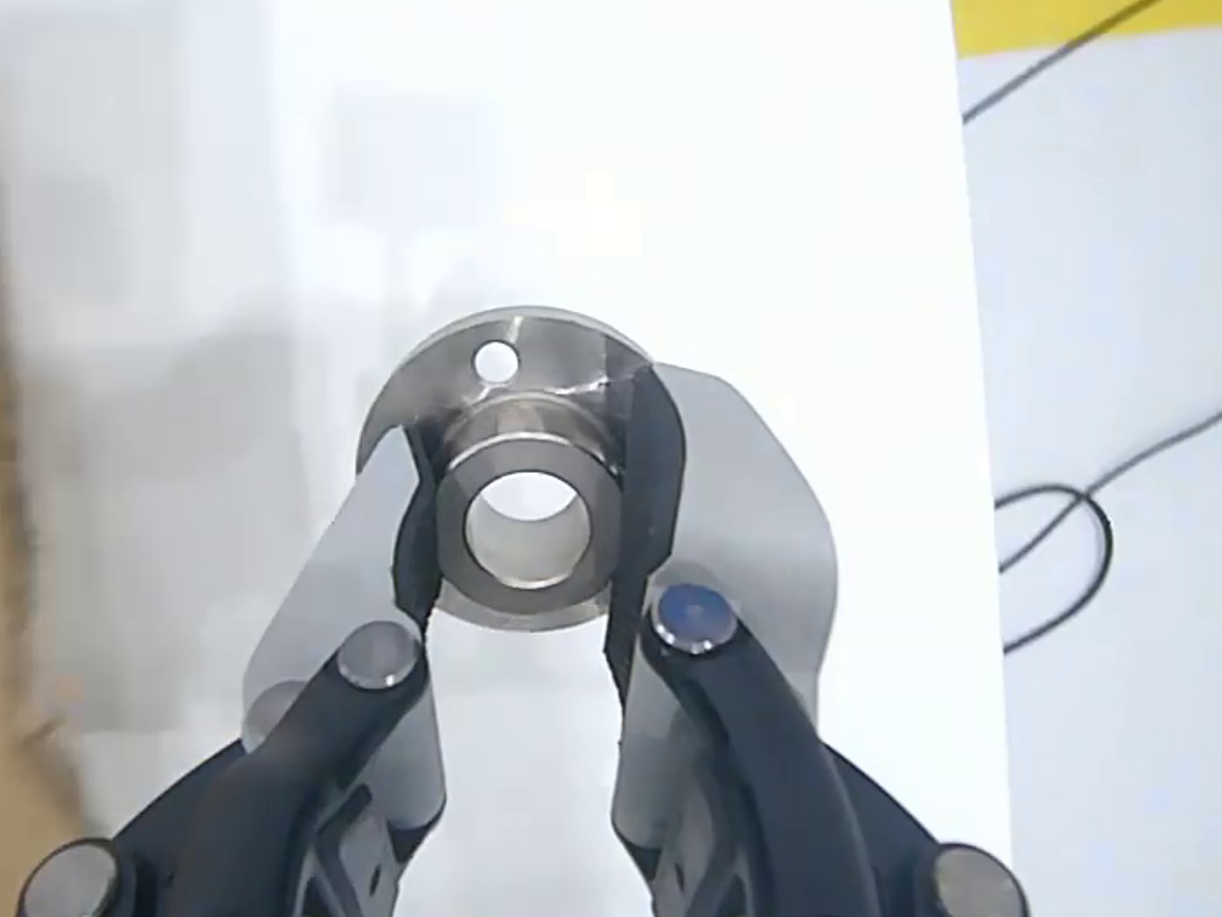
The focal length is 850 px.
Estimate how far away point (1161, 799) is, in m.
0.886
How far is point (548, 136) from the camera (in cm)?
26.3
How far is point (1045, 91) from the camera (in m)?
0.853
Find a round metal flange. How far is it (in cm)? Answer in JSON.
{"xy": [504, 393], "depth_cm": 13.5}
